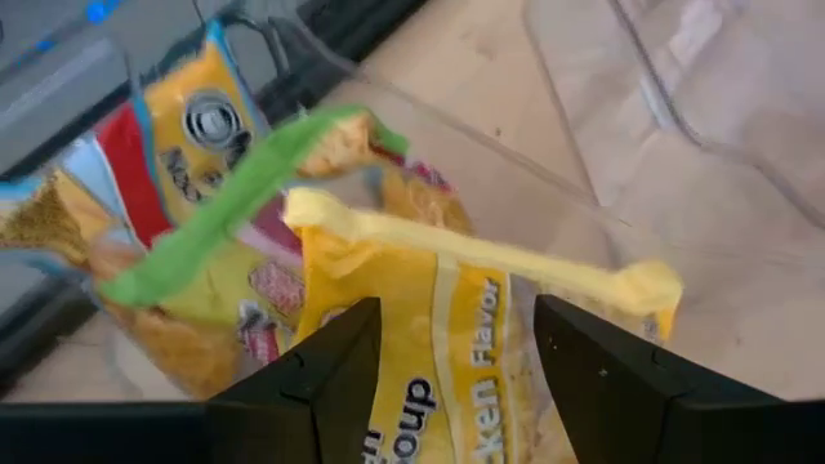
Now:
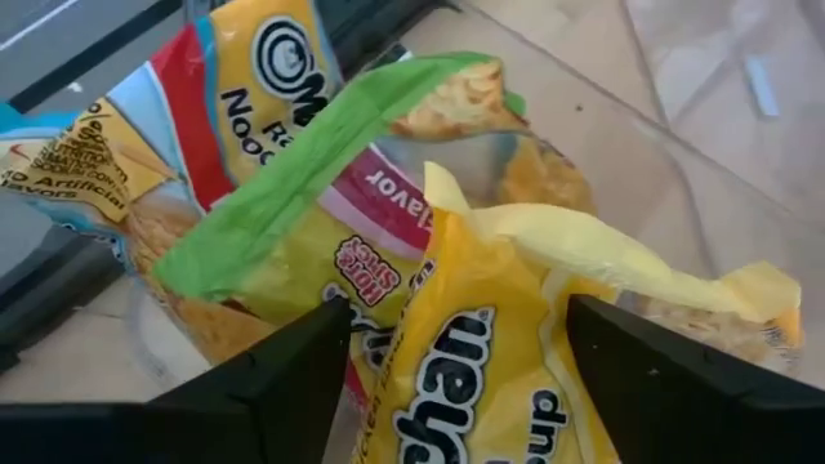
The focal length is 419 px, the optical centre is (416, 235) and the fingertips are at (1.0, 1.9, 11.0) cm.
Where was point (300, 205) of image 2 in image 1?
[223, 239]
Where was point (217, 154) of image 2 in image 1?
[155, 204]
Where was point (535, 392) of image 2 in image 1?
[411, 378]
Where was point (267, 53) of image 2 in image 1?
[196, 121]
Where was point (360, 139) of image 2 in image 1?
[271, 185]
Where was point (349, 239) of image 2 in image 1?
[264, 264]
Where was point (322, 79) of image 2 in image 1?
[247, 135]
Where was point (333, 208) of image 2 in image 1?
[250, 240]
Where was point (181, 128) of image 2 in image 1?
[122, 185]
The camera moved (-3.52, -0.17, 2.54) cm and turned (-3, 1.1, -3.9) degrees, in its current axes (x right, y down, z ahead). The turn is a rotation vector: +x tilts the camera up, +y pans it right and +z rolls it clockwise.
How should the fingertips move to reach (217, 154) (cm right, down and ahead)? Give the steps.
In image 1: (155, 204)
Lens distortion: small
With the camera's turn undone = (155, 204) rotated by (3, -1.1, 3.9) degrees = (146, 163)
Shift in x = 146 - 217 = -71 px
Pixels from centre = 146 - 416 = -270 px
Depth = (focal length * move right - pixels from centre * move ahead) / shift = (419 * (-3.52) - (-270) * 2.54) / (-71) = (-1474.88 - (-685.8)) / (-71) = -789.08 / (-71) = 11.1 cm
Right of the camera = (x - centre x) * depth / focal length = (217 - 416) * 11.1 / 419 = -5.3 cm
Down from the camera = (y - centre y) * depth / focal length = (154 - 235) * 11.1 / 419 = -2.1 cm
Offset = (right, down, depth) - fingertips = (-5.3, -2.1, 11.1) - (1.0, 1.9, 11.0) = (-6.3, -4.0, 0.1) cm
If I closed now, would that point be between the fingertips? no
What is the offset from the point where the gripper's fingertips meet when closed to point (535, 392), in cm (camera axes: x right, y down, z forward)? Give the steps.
In image 1: (411, 378)
Lens distortion: small
With the camera's turn undone = (411, 378) rotated by (3, -1.1, 3.9) degrees = (394, 353)
Shift in x = 394 - 535 = -141 px
Pixels from centre = 394 - 416 = -22 px
Depth = (focal length * move right - pixels from centre * move ahead) / shift = (419 * (-3.52) - (-22) * 2.54) / (-141) = (-1474.88 - (-55.88)) / (-141) = -1419 / (-141) = 10.1 cm
Right of the camera = (x - centre x) * depth / focal length = (535 - 416) * 10.1 / 419 = 2.9 cm
Down from the camera = (y - centre y) * depth / focal length = (392 - 235) * 10.1 / 419 = 3.8 cm
Offset = (right, down, depth) - fingertips = (2.9, 3.8, 10.1) - (1.0, 1.9, 11.0) = (1.9, 1.9, -0.9) cm
If I closed now, would that point be between the fingertips? maybe
